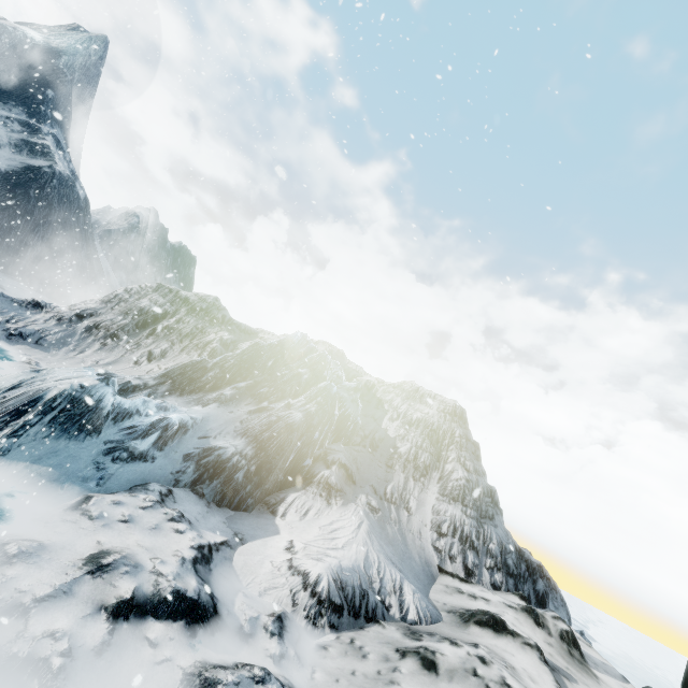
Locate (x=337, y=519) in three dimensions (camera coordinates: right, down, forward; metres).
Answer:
(-0.17, 4.23, 8.28)

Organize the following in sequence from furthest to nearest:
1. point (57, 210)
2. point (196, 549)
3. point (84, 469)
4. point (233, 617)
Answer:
point (57, 210) > point (84, 469) > point (196, 549) > point (233, 617)

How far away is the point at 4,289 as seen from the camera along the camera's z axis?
20859 mm

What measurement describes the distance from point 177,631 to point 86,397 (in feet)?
15.2

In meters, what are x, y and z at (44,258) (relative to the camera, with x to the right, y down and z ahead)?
(-25.09, -7.16, 28.83)

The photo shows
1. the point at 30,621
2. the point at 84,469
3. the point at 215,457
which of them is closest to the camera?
the point at 30,621

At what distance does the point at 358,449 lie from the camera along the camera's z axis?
11367mm

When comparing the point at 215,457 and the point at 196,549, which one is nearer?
the point at 196,549

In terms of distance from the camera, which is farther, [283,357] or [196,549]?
[283,357]

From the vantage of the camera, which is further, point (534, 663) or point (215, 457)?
point (215, 457)

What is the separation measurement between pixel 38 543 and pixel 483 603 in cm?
835

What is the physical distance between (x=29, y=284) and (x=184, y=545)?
32.4 meters

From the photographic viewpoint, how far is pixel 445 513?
10.2 m

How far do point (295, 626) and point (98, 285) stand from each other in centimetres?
3957

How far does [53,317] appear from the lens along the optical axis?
13.4 meters

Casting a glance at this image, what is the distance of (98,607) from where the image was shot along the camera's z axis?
3.78 m

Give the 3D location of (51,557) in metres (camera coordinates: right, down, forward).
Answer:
(-3.53, 2.57, 4.14)

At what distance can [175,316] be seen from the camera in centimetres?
1568

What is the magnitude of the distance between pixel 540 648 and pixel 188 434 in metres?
8.21

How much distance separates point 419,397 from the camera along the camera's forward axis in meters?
14.2

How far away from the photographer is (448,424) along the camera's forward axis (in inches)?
510

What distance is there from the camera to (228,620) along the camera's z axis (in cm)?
466

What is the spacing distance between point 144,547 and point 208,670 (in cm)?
194
